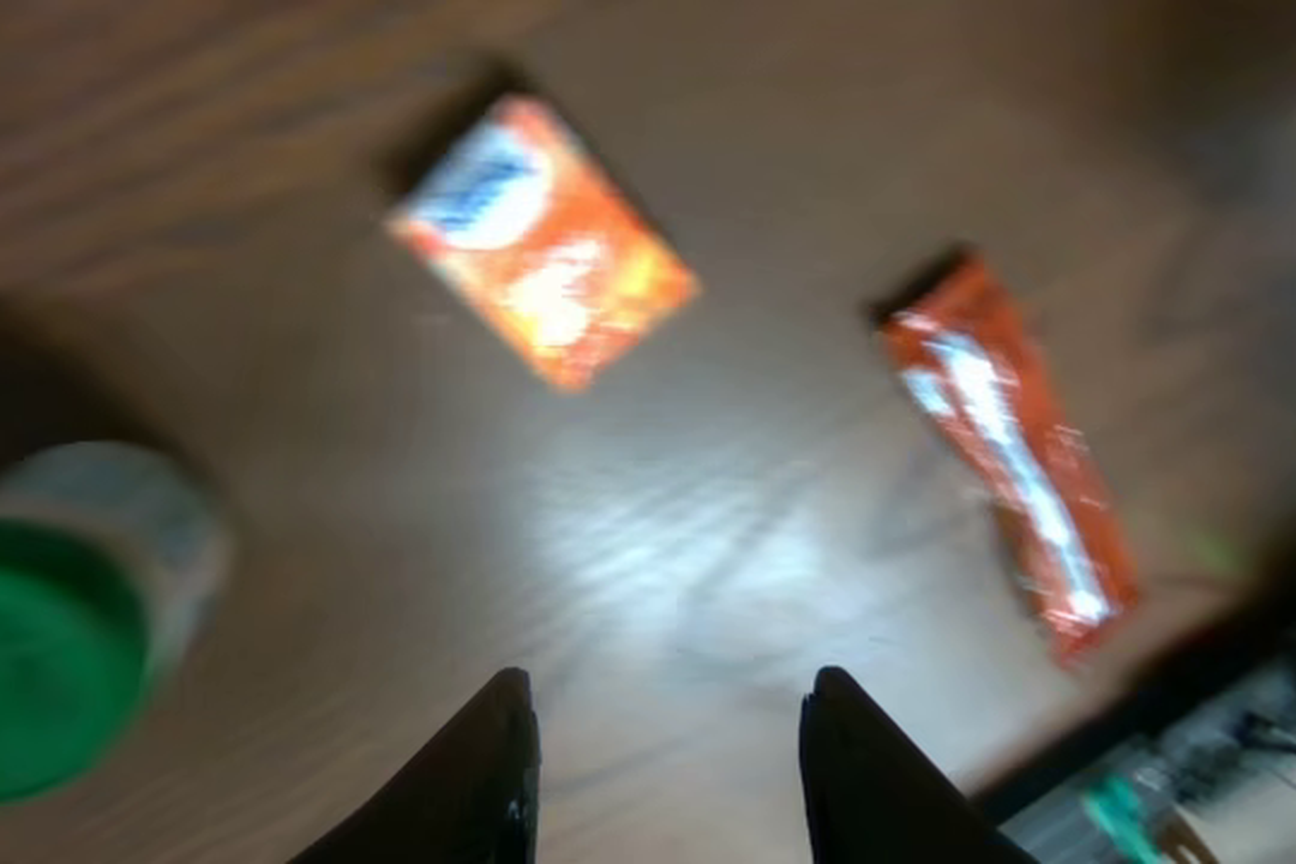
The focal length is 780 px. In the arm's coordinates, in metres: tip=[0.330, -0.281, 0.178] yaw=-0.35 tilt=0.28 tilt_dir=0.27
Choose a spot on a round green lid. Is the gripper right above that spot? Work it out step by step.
Round green lid: pixel (30, 656)
Going straight down, the gripper lands at: (565, 391)
Error right in the picture: about -0.133 m
Error up in the picture: about -0.045 m
Picture right, in the arm's axes = (cos(yaw), sin(yaw)) = (cos(-0.35), sin(-0.35)) = (0.939, -0.343)
Picture up, in the arm's axes = (-sin(yaw), cos(yaw)) = (0.343, 0.939)
Move = error right * picture right + error up * picture up = -0.133 * (0.939, -0.343) + (-0.045) * (0.343, 0.939) = (-0.140, 0.003) m
Target = tip + move = (0.330, -0.281) + (-0.140, 0.003) = (0.190, -0.278) m
Distance to move = sqrt((-0.140)^2 + 0.003^2) = 0.140 m
Lined up (within 0.02 m)? 0.140 >= 0.02, so no
